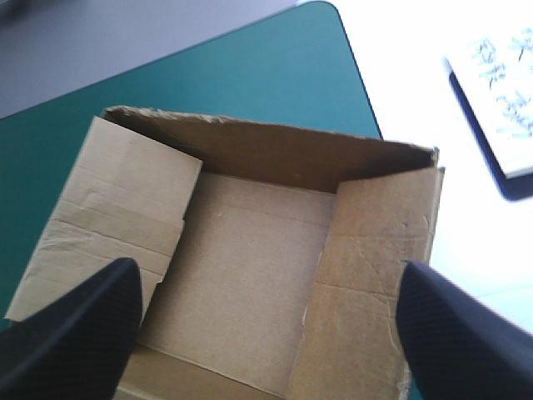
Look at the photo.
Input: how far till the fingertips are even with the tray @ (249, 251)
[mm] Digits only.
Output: 243
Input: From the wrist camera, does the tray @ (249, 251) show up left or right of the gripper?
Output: left
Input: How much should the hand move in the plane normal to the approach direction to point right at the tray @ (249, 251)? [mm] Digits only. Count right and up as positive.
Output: [-18, -130]
